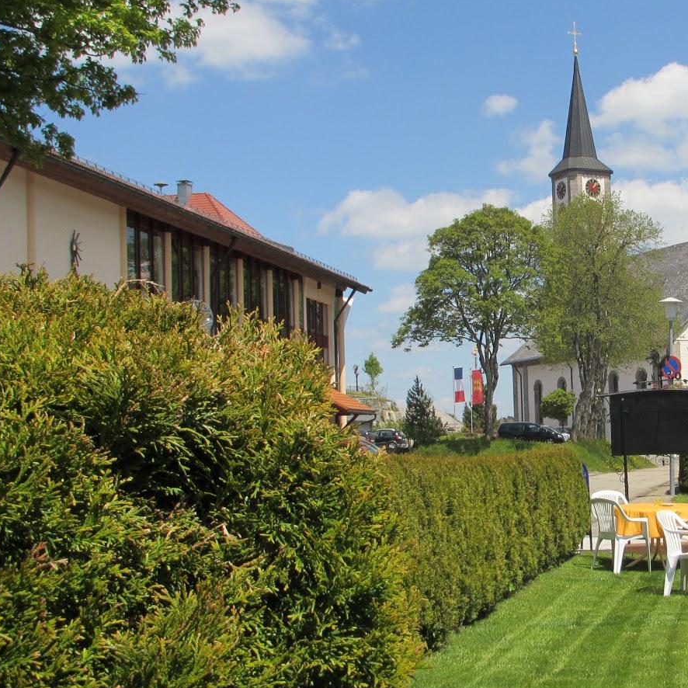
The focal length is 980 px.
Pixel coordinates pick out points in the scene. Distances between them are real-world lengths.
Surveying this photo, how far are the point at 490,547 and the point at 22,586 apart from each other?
8.34 metres

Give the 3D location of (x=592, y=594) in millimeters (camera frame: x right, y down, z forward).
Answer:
(3034, 3063, 11984)

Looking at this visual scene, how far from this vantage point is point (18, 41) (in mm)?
12015

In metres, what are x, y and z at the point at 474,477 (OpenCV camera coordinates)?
(1.39, 1.42, 10.44)

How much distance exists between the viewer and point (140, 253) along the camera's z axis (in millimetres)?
23870

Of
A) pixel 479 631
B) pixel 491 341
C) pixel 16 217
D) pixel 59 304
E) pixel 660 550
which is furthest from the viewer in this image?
pixel 491 341

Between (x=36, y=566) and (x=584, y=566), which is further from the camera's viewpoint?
(x=584, y=566)

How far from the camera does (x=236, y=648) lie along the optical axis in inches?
138

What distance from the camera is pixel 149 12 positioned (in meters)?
12.9

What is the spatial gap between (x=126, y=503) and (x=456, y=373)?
60.5m

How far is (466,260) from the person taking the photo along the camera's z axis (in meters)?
55.2

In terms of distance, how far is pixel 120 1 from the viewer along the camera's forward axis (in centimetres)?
1216

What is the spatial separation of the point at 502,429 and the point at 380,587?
63.8 m

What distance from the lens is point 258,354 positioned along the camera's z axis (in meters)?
4.26

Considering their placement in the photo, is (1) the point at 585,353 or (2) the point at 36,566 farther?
(1) the point at 585,353

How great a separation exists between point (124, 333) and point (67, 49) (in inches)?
372

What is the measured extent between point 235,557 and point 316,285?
109 ft

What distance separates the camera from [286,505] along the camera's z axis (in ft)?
12.3

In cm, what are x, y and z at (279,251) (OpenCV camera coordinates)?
(-199, -284, 3000)

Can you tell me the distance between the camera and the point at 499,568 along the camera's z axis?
10.9 meters

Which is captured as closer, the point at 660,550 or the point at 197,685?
the point at 197,685

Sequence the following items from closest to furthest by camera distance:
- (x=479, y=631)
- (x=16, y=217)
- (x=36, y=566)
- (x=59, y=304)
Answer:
1. (x=36, y=566)
2. (x=59, y=304)
3. (x=479, y=631)
4. (x=16, y=217)

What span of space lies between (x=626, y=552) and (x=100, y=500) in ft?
44.1
